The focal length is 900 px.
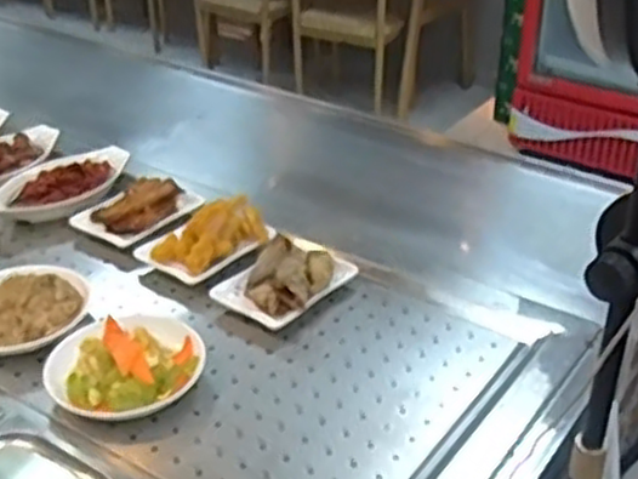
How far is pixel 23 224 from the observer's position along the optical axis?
3.699 feet

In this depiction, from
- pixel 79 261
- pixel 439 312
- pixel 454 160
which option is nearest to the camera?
pixel 439 312

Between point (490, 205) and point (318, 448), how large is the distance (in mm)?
527

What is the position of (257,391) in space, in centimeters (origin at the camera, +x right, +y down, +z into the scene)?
(-5.8, 14.5, 85.3)

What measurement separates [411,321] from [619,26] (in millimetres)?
612

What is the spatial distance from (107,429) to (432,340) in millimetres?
333

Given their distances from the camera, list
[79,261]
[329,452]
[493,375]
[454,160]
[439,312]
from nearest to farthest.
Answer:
[329,452] < [493,375] < [439,312] < [79,261] < [454,160]

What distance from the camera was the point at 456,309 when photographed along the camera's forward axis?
0.977 m

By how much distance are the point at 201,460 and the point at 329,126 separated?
0.794 metres

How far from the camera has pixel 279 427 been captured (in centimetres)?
80.9

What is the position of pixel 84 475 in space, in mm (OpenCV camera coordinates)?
(-201, 203, 768)

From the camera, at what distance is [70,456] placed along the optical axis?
2.565 ft

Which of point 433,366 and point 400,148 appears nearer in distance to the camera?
point 433,366

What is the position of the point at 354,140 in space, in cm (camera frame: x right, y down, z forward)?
(5.7, -15.8, 143.4)

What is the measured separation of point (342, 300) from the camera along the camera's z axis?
3.224ft

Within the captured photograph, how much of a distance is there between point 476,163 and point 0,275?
66.0 centimetres

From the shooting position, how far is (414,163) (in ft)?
4.402

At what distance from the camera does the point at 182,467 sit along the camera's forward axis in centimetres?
77.4

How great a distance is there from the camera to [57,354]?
0.868 m

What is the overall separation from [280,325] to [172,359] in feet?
0.389

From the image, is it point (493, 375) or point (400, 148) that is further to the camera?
point (400, 148)

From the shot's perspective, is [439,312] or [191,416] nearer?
[191,416]

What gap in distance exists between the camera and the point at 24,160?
4.031 feet
